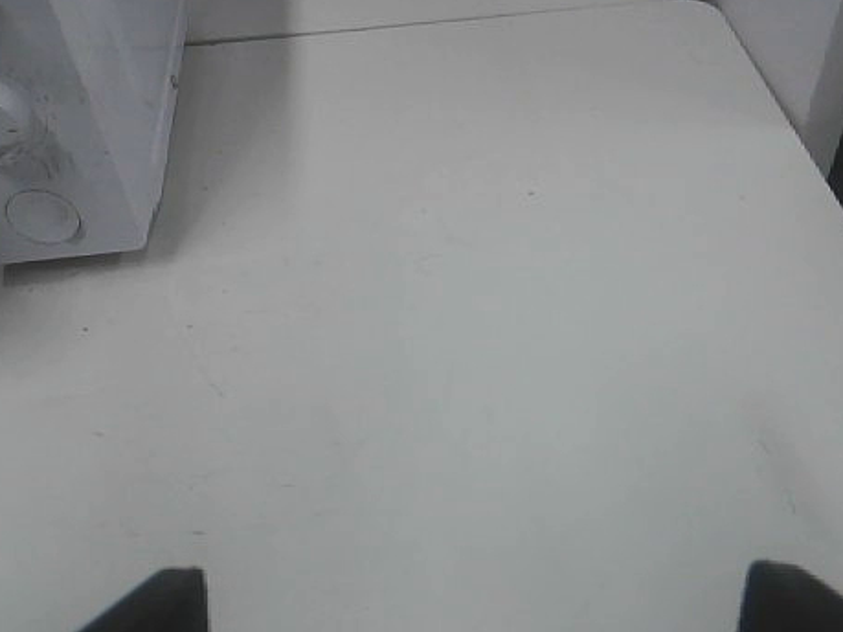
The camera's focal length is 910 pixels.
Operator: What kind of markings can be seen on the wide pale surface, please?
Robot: Small dark specks and faint scuffs
Operator: You're trying to reach the point at (52, 98). Move left or right?
Robot: Left
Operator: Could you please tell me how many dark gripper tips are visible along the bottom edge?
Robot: There are two dark gripper tips.
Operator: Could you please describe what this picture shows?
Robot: A mostly empty, pale, lightly marked surface is seen from above, with a light-coloured boxy fixture at the upper left and two dark gripper tips at the bottom corners.
Operator: I want to point straight at the point at (52, 98). In my camera view, up or down?
Robot: Up
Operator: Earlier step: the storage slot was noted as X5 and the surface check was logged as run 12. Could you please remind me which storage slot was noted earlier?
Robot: The storage slot noted earlier was X5.
